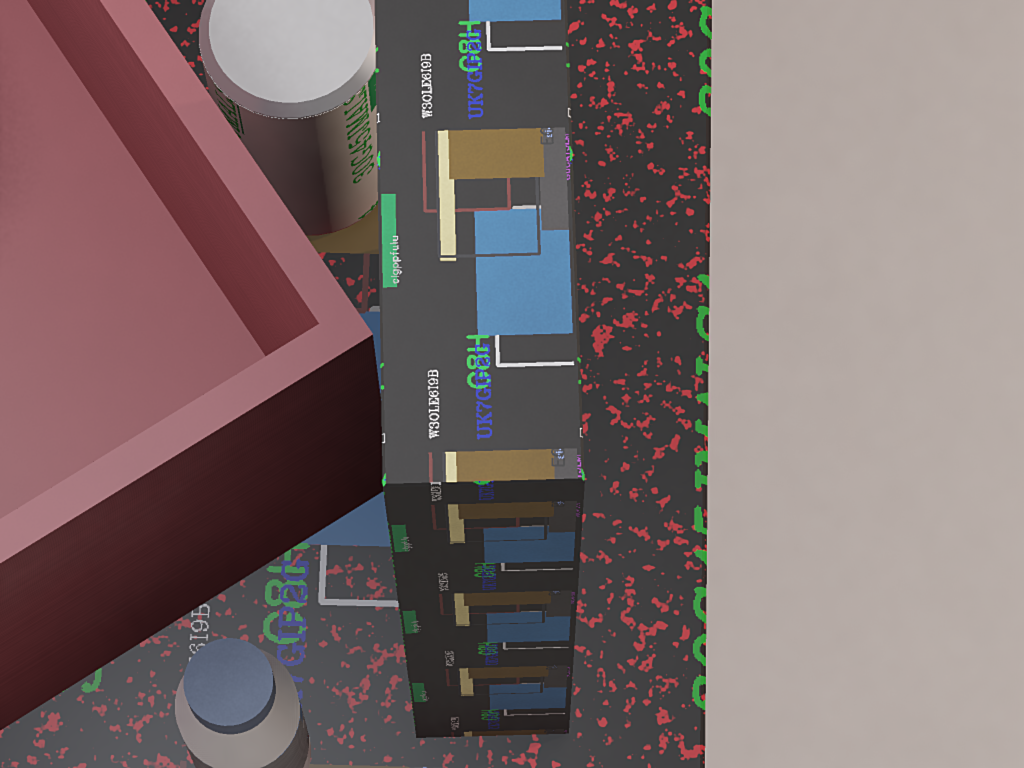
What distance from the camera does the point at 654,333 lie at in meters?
1.267

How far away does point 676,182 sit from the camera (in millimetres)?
1287

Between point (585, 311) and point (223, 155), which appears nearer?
point (223, 155)

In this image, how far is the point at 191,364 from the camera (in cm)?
126.1

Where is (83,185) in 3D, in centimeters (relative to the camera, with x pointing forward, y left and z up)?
(128.4, 16.5, 7.6)

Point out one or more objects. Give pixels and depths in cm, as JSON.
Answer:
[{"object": "box", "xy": [480, 358], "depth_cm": 93.0}]

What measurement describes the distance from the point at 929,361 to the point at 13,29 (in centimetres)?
88.7

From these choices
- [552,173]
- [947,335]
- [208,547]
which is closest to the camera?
[552,173]

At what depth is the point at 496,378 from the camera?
0.928 meters

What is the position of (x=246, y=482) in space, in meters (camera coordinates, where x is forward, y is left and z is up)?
(1.141, 0.091, -0.034)

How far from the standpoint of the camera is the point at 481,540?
0.972 metres

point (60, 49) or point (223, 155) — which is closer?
point (223, 155)

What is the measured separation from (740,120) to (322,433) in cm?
100.4

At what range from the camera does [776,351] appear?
6.758ft

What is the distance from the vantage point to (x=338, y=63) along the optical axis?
1.170 m

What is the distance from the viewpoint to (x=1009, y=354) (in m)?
2.059

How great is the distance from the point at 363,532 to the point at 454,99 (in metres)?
0.321

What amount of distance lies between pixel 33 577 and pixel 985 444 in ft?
3.434
